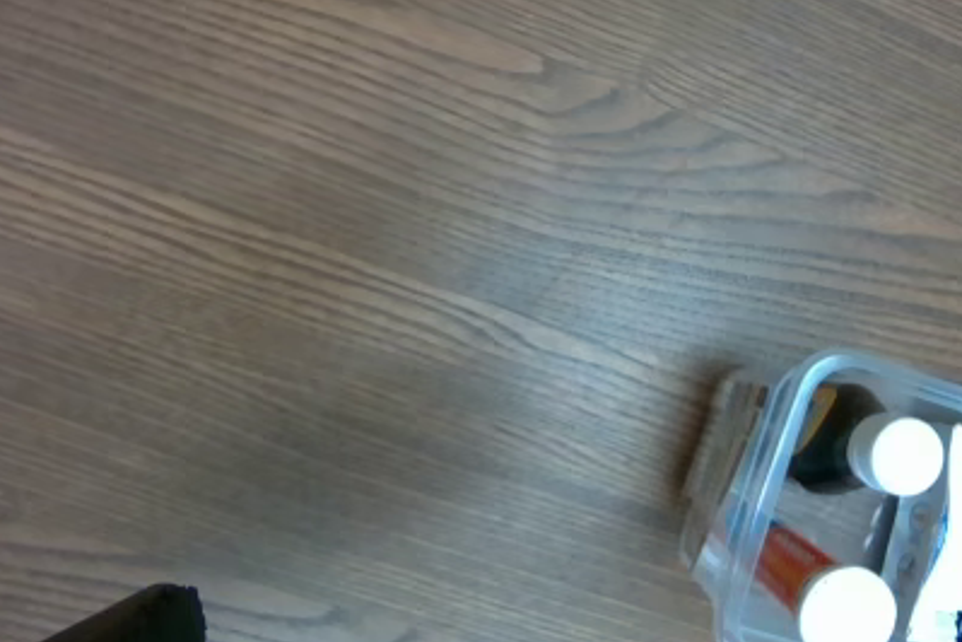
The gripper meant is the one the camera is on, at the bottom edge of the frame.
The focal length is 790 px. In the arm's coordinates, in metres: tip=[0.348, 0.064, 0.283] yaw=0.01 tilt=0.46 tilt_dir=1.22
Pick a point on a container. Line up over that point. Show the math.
Container: pixel (857, 541)
Where the gripper would land: (469, 405)
Offset right in the image ≈ 0.204 m
Offset up in the image ≈ -0.074 m
Image right, in the arm's axes = (cos(yaw), sin(yaw)) = (cos(0.01), sin(0.01)) = (1.000, 0.010)
Image up, in the arm's axes = (-sin(yaw), cos(yaw)) = (-0.010, 1.000)
Move = offset right × image right + offset up × image up = 0.204 × (1.000, 0.010) + (-0.074) × (-0.010, 1.000) = (0.205, -0.072) m
Target = tip + move = (0.348, 0.064) + (0.205, -0.072) = (0.553, -0.008) m
Length of the move = √(0.205² + (-0.072)²) = 0.217 m
Lined up before moving (within 0.02 m)? 0.217 ≥ 0.02, so no
